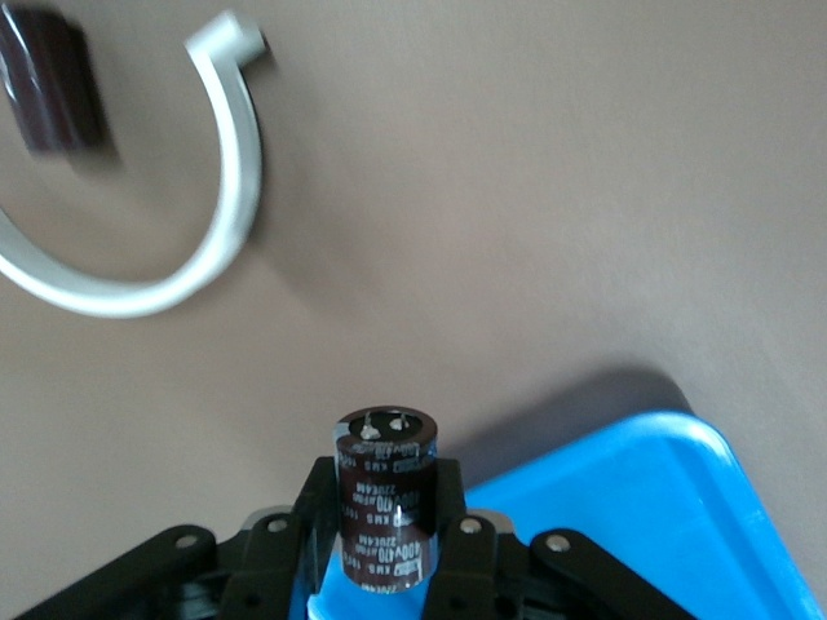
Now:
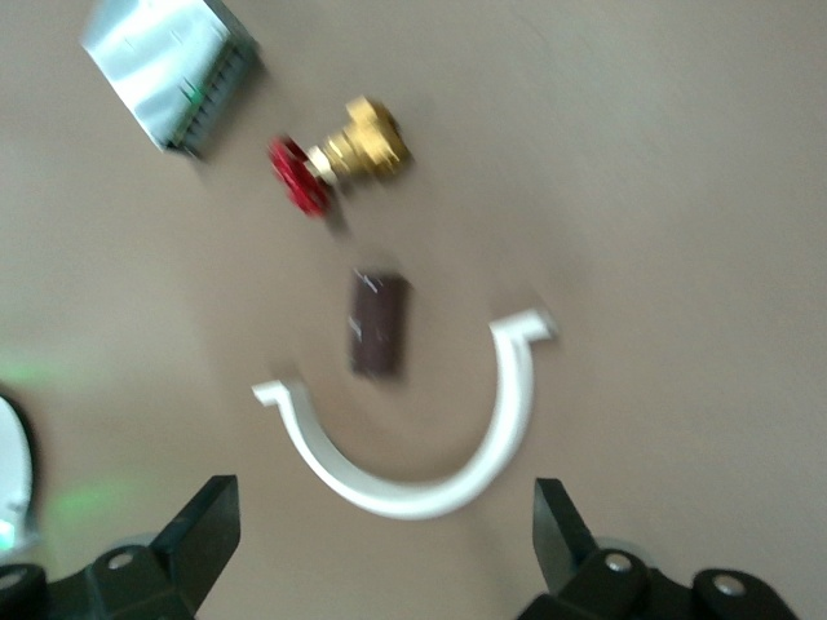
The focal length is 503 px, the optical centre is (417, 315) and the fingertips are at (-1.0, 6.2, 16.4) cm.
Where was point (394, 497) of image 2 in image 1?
[116, 296]
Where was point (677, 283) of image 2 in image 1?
out of view
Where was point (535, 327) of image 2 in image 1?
[235, 36]
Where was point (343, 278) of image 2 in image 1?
out of view
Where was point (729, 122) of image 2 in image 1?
out of view
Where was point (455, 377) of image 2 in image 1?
[169, 140]
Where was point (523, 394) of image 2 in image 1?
[243, 133]
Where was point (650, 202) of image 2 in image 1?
out of view
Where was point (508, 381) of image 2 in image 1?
[222, 120]
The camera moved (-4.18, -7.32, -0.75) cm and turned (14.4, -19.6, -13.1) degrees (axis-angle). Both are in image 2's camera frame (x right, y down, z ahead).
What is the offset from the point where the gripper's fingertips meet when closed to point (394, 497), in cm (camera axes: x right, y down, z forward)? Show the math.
In image 1: (116, 296)
Lens distortion: small
Without the rotation = (116, 296) rotated by (-14.4, 19.6, 13.1) degrees = (311, 376)
Shift in y = 376 - 497 = -121 px
Pixels from centre = 376 - 315 = 61 px
Depth = (focal length * move down - pixels from centre * move ahead) / shift = (503 * (-7.32) - 61 * (-0.75)) / (-121) = (-3681.96 - (-45.75)) / (-121) = -3636.21 / (-121) = 30.1 cm
Right of the camera = (x - centre x) * depth / focal length = (394 - 417) * 30.1 / 503 = -1.4 cm
Down from the camera = (y - centre y) * depth / focal length = (497 - 315) * 30.1 / 503 = 10.9 cm
Offset = (right, down, depth) - fingertips = (-1.4, 10.9, 30.1) - (-1.0, 6.2, 16.4) = (-0.4, 4.7, 13.7) cm
Between the fingers? no
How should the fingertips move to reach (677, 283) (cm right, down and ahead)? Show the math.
In image 1: out of view, so can't triangulate
Depth by eye ~ 24.0 cm
Right of the camera = (x - centre x) * depth / focal length = (677 - 417) * 24.0 / 503 = 12.4 cm
Down from the camera = (y - centre y) * depth / focal length = (283 - 315) * 24.0 / 503 = -1.5 cm
Offset = (right, down, depth) - fingertips = (12.4, -1.5, 24.0) - (-1.0, 6.2, 16.4) = (13.4, -7.7, 7.6) cm
Between the fingers? no
